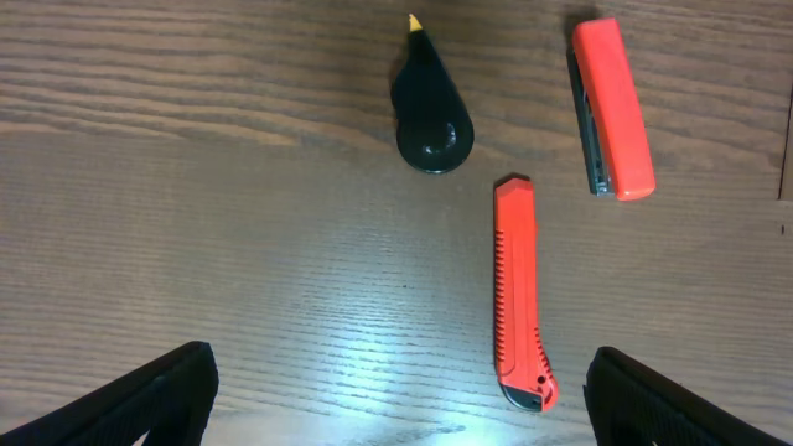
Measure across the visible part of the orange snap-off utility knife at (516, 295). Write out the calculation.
Physical size ≈ 14.4 cm
Edges: (503, 184), (531, 409)
Size in the image = √((531 - 503)² + (409 - 184)²) = 227 px
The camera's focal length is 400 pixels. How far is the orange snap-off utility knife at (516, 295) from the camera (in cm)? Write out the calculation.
Distance = focal length · physical size / size in the image = 400 · 14.4 / 227 = 25.4 cm
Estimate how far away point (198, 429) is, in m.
0.090
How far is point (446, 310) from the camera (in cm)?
26.7
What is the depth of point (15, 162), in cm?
26.7
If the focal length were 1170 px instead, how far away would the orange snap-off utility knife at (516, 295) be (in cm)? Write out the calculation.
Distance = focal length · physical size / size in the image = 1170 · 14.4 / 227 = 74.2 cm
